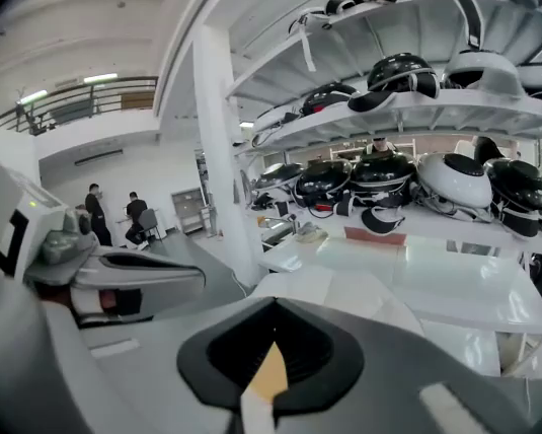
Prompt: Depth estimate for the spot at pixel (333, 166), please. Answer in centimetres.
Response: approximately 77 cm

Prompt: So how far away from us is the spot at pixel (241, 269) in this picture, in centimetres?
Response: approximately 130 cm

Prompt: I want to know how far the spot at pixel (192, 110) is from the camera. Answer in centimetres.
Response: approximately 249 cm

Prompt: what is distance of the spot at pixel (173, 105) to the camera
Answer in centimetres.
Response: approximately 198 cm

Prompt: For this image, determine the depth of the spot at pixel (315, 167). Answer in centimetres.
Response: approximately 82 cm

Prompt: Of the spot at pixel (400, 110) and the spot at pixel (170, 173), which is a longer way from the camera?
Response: the spot at pixel (170, 173)

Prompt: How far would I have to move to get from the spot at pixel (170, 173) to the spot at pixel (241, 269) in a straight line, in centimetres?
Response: approximately 386 cm

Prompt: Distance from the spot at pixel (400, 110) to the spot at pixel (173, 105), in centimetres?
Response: approximately 298 cm

